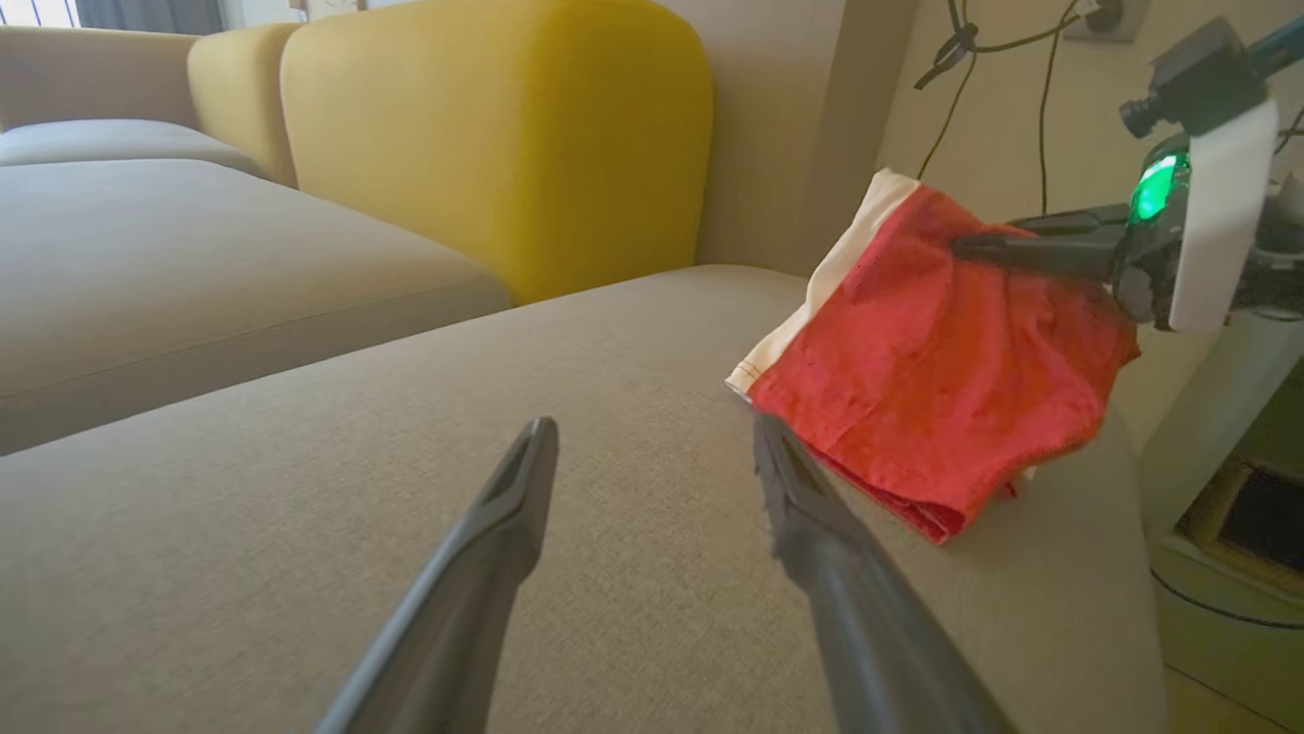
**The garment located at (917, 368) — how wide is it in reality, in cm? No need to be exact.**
The garment located at (917, 368): about 14 cm.

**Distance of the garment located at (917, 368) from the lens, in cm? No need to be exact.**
Roughly 26 cm from the viewpoint.

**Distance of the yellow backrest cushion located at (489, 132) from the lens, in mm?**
645 mm.

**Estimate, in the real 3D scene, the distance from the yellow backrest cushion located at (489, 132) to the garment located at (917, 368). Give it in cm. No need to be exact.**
Best guess: 60 cm.

